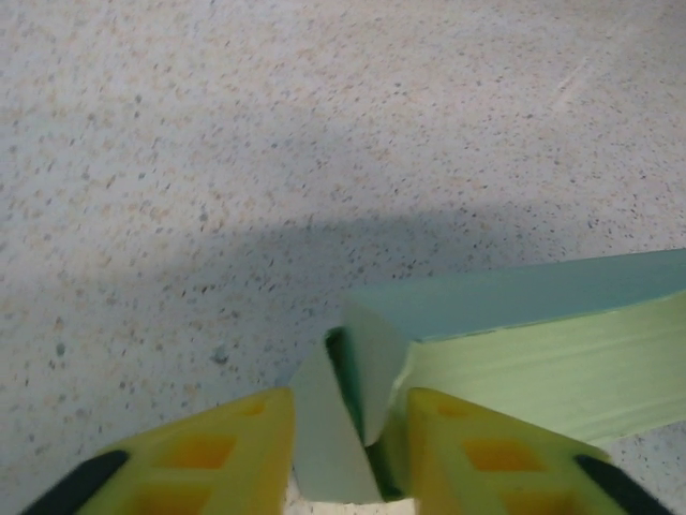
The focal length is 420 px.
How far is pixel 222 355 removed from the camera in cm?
18.7

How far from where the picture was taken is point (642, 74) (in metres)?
0.394

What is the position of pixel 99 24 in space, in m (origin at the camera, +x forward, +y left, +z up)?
(0.250, 0.148, 0.141)

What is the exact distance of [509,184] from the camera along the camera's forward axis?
11.12 inches

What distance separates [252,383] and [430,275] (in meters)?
0.111

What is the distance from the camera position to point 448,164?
10.82 inches

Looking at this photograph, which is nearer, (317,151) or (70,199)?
(70,199)

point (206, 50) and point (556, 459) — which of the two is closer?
point (556, 459)

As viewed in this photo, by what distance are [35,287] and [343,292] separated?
0.138m

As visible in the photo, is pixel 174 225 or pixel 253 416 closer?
pixel 253 416

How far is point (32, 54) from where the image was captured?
229 millimetres

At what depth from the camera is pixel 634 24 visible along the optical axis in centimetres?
43.5

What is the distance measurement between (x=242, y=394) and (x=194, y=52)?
210 millimetres

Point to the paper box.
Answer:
(536, 355)

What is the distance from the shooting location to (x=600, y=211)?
29.4 centimetres

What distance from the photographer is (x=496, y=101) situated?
31.8 cm

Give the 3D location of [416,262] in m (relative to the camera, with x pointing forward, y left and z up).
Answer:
(0.235, -0.041, -0.003)

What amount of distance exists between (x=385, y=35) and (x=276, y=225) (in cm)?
19.2
